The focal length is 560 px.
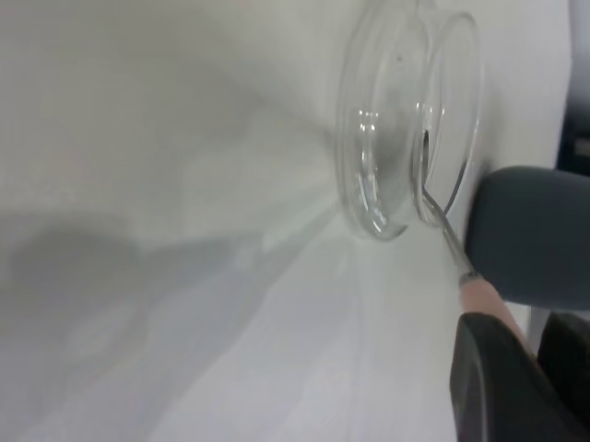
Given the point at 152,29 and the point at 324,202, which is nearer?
the point at 152,29

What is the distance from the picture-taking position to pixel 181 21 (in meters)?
0.111

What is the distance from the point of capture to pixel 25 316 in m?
0.094

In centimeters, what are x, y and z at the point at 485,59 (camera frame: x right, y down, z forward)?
(11.2, -10.3, 34.7)

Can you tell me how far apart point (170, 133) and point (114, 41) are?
0.071 ft

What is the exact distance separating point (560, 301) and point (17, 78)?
0.344 meters

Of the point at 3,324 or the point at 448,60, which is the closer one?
the point at 3,324

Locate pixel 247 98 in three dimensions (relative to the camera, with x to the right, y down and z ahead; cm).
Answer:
(-1.3, -3.1, 13.5)

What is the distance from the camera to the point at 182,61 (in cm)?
11.3

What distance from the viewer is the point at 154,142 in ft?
0.365

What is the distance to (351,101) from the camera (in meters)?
0.187

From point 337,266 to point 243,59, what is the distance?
0.093 meters

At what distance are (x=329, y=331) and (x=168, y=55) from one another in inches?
4.93

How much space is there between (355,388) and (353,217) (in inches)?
3.12

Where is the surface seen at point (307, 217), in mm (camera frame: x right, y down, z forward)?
(2, -3, 175)

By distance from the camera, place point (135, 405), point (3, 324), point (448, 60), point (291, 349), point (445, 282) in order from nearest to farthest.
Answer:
1. point (3, 324)
2. point (135, 405)
3. point (291, 349)
4. point (448, 60)
5. point (445, 282)

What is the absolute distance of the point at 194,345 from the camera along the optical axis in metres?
0.136

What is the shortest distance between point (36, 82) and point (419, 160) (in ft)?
0.661

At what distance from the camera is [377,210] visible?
0.745ft

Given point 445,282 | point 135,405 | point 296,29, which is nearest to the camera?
point 135,405

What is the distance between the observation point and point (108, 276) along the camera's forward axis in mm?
108

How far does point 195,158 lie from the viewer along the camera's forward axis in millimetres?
123

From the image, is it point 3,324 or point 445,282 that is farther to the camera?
point 445,282
